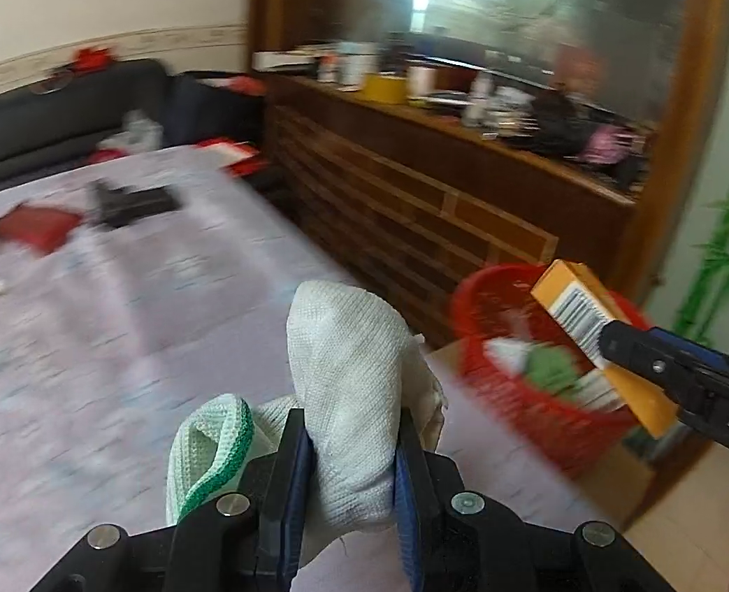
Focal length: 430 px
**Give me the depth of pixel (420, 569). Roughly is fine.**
0.06 metres

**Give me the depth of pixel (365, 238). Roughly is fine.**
0.98 metres

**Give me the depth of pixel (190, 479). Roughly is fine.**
0.10 metres

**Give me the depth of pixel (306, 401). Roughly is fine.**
0.11 metres

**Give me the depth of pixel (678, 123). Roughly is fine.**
0.41 metres

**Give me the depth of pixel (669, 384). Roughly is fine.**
0.13 metres

